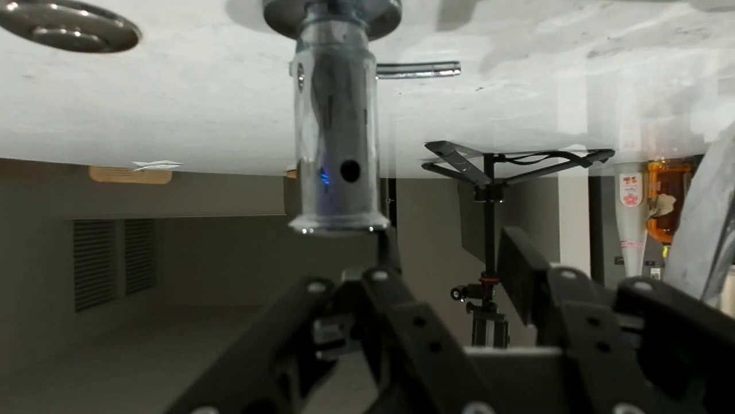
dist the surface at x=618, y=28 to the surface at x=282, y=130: 307 mm.
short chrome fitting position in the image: x=336, y=137
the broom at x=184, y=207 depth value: Broom not found.
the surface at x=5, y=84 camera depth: 241 mm.
